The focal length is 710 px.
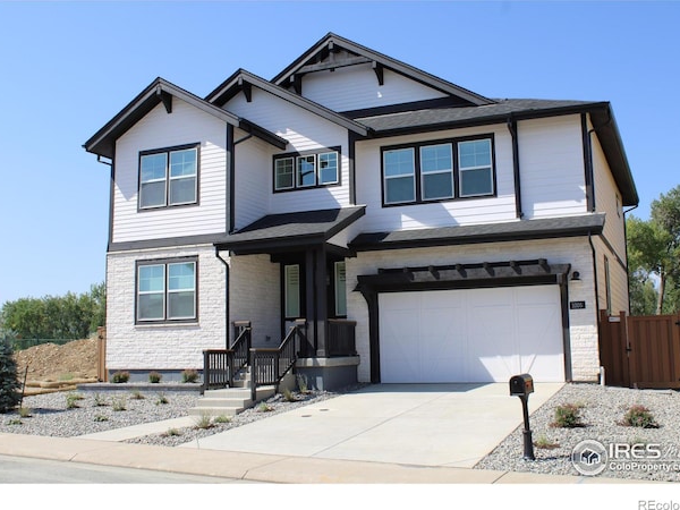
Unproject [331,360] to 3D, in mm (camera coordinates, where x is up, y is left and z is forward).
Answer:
(-2540, 203, 17066)

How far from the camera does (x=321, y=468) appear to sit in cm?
935

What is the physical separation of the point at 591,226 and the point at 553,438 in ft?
23.7

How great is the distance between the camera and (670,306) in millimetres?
45546

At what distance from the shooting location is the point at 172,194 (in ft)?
65.2

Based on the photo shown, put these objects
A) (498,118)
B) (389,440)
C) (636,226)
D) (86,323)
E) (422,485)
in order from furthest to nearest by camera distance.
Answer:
1. (86,323)
2. (636,226)
3. (498,118)
4. (389,440)
5. (422,485)

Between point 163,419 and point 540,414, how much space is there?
740 centimetres

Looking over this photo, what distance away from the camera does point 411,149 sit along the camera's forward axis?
763 inches

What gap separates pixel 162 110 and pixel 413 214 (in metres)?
7.74

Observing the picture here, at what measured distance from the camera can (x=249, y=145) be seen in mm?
19951

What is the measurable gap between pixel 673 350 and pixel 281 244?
9888mm

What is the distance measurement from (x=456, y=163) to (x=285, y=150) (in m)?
5.06

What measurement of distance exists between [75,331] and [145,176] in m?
64.5

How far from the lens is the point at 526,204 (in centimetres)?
1803

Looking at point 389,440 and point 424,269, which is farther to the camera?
point 424,269

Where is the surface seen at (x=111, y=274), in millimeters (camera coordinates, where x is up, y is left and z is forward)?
(-564, 6497, 20324)

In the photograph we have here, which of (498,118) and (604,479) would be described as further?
(498,118)

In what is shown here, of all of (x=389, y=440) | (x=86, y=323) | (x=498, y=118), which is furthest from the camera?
(x=86, y=323)

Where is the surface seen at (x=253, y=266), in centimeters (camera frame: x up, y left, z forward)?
(-33, 240, 1970)

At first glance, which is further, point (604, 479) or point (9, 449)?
point (9, 449)

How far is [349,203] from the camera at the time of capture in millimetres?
19545

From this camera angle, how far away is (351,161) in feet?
64.4

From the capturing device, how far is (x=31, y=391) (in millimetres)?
19722
